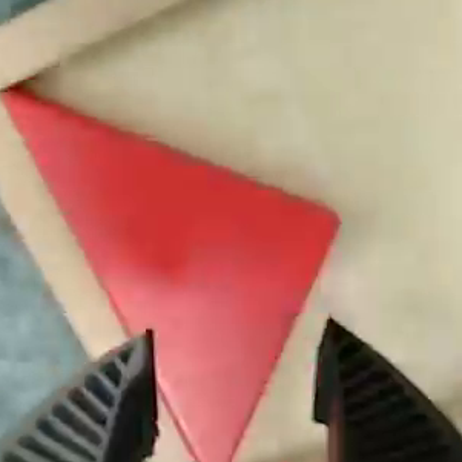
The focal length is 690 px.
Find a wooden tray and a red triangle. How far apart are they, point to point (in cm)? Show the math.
Wooden tray: at (424, 63), depth ≈ 13.2 cm
Red triangle: at (206, 257), depth ≈ 14.0 cm
Difference across the image ≈ 5.6 cm
Depth difference = 14.0 - 13.2 = 0.8 cm
Distance = sqrt(difference across the image^2 + depth difference^2) = sqrt(5.6^2 + 0.8^2) = 5.7 cm
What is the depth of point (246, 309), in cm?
14.3
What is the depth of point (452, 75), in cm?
13.3
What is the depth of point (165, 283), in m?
0.142
